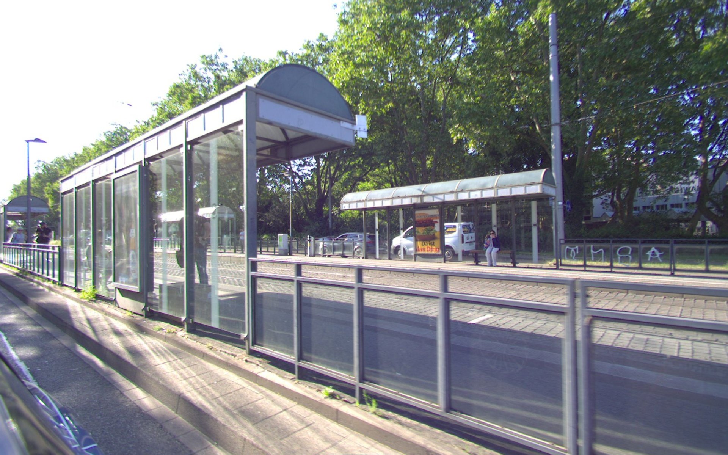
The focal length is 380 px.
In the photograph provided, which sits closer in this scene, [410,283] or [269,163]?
[269,163]

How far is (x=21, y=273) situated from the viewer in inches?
512

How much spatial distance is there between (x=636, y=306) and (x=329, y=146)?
6.94 metres

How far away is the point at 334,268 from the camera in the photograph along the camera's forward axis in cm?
1531

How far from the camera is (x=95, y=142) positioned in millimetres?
68012

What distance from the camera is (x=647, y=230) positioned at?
79.8ft

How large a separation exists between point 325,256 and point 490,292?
446 inches

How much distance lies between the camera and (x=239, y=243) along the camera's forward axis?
11.9 feet

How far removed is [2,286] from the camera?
1064 cm

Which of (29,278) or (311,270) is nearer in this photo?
(29,278)

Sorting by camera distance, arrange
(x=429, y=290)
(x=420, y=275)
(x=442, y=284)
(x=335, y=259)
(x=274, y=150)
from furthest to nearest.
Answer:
(x=335, y=259), (x=420, y=275), (x=442, y=284), (x=429, y=290), (x=274, y=150)

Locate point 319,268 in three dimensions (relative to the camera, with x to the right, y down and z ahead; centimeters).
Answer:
(-162, 174, 1595)

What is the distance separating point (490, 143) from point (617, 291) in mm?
12851

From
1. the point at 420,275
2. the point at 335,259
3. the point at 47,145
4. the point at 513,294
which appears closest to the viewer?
the point at 513,294

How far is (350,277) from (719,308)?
31.7ft

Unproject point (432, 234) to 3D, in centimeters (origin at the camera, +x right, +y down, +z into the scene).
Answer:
(299, 32, 1527)

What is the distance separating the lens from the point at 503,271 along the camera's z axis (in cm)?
1159

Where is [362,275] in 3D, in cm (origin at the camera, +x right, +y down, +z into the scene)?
(15, 176, 1399)

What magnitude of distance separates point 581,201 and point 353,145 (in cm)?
2662

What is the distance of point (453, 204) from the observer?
14.9 m

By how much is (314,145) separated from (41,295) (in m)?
7.72

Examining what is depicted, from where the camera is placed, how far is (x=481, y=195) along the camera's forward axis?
1242cm

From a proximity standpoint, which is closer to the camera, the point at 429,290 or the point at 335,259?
the point at 429,290
